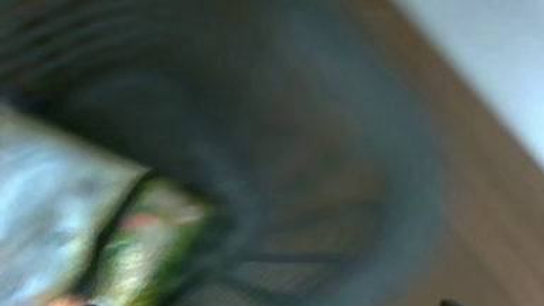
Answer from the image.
- What is the Euclidean distance between the spot at pixel (427, 278) and the spot at pixel (472, 71)? Answer in centimeters.
= 27.2
- Estimate the camera's range to the spot at pixel (405, 60). Answer in centimeters.
= 58.9
- In this picture, how far from the camera is the spot at pixel (427, 278)? Answer in centimeters.
= 50.8
- From the camera, how far is the spot at pixel (166, 29)? Answer in centimeters.
= 50.2
